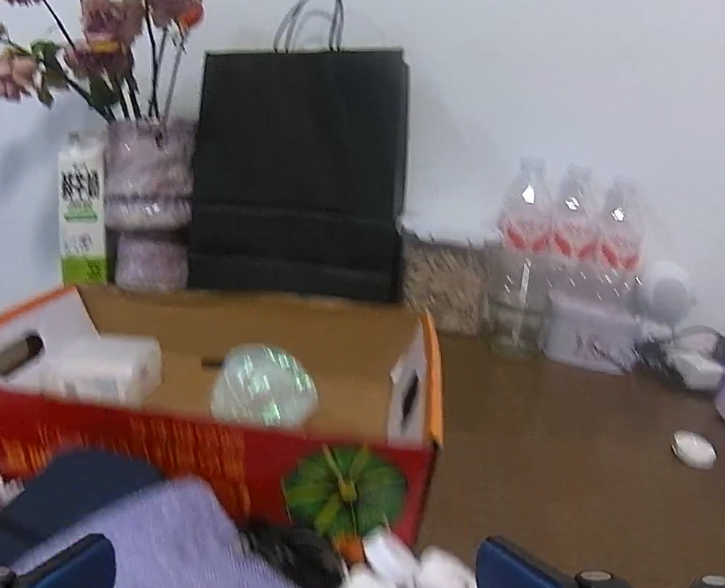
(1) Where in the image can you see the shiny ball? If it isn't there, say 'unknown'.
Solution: (264,384)
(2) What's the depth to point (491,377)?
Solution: 53.3 cm.
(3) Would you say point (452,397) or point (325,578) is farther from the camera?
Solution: Point (452,397).
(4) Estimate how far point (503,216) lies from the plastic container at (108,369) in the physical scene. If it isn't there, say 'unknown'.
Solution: 50.9 cm.
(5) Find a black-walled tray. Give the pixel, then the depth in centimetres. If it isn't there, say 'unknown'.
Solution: unknown
